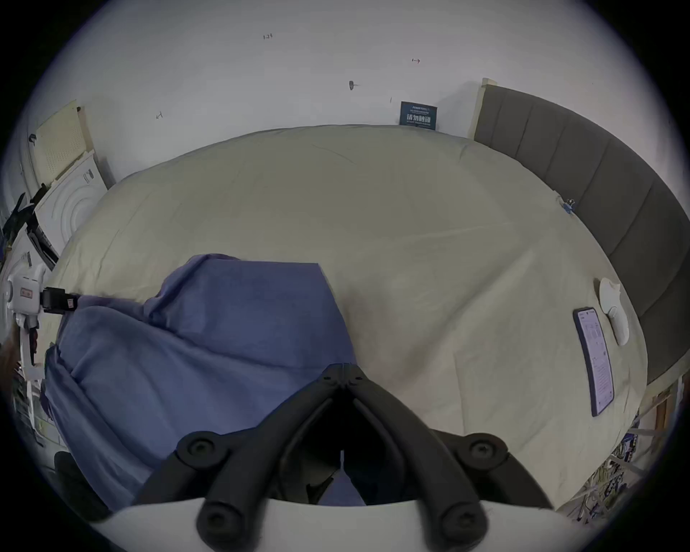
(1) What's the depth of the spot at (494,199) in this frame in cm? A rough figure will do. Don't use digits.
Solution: thirty centimetres
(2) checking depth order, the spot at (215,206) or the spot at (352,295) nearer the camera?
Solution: the spot at (352,295)
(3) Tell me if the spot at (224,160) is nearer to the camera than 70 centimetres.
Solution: yes
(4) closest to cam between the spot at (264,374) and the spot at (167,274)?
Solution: the spot at (264,374)
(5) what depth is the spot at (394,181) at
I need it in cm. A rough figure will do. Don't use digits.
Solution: thirty-two centimetres
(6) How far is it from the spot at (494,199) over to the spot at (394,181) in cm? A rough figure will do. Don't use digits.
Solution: twenty centimetres
